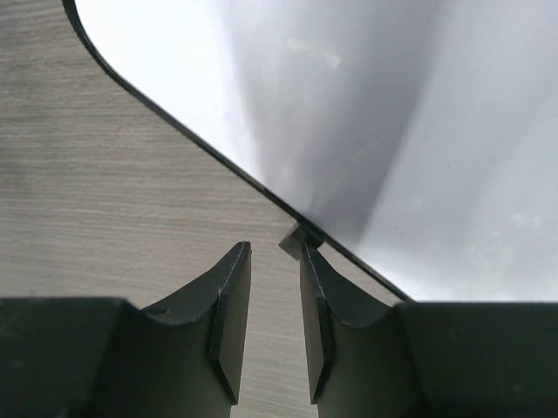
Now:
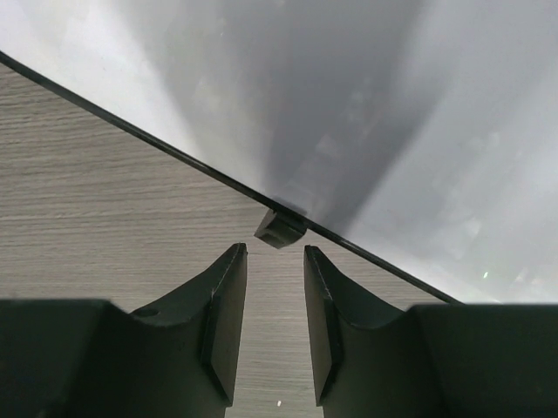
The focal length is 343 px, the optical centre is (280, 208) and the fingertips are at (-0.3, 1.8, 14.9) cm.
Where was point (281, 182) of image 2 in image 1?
[312, 200]
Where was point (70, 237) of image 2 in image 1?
[128, 234]
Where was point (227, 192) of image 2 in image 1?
[273, 209]
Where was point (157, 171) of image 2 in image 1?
[216, 184]
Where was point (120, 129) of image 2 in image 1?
[193, 145]
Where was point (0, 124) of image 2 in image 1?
[98, 130]
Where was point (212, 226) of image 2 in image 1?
[254, 240]
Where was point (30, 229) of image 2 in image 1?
[97, 223]
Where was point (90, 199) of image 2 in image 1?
[153, 202]
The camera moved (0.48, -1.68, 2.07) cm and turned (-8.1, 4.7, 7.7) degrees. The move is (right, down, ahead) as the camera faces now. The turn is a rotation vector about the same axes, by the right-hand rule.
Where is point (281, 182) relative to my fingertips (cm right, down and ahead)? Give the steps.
Same point in image 1: (312, 200)
Lens distortion: small
Corrected for the turn = (312, 200) rotated by (8.1, -4.7, -7.7) degrees = (279, 149)
Disparity in y = 149 − 182 = -33 px
Pixels from centre = 149 − 208 = -59 px
Depth = (focal length × move down − pixels from centre × move ahead) / disparity = (343 × (-1.68) − (-59) × 2.07) / (-33) = (-576.24 − (-122.13)) / (-33) = -454.11 / (-33) = 13.8 cm
Right of the camera = (x − centre x) × depth / focal length = (281 − 280) × 13.8 / 343 = 0.0 cm
Down from the camera = (y − centre y) × depth / focal length = (182 − 208) × 13.8 / 343 = -1.0 cm
From the fingertips = (right, down, depth) − fingertips = (0.0, -1.0, 13.8) − (-0.3, 1.8, 14.9) = (0.3, -2.8, -1.1) cm
Between the fingers? no
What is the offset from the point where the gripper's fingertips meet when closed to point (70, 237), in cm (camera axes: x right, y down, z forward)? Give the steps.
Same point in image 1: (128, 234)
Lens distortion: small
Corrected for the turn = (128, 234) rotated by (8.1, -4.7, -7.7) degrees = (96, 208)
Disparity in y = 208 − 237 = -29 px
Pixels from centre = 208 − 208 = 0 px
Depth = (focal length × move down − pixels from centre × move ahead) / disparity = (343 × (-1.68) − 0 × 2.07) / (-29) = (-576.24 − 0) / (-29) = -576.24 / (-29) = 19.9 cm
Right of the camera ≈ -12.4 cm
Down from the camera ≈ 1.7 cm
From the fingertips = (right, down, depth) − fingertips = (-12.4, 1.7, 19.9) − (-0.3, 1.8, 14.9) = (-12.1, -0.1, 5.0) cm
Between the fingers? no
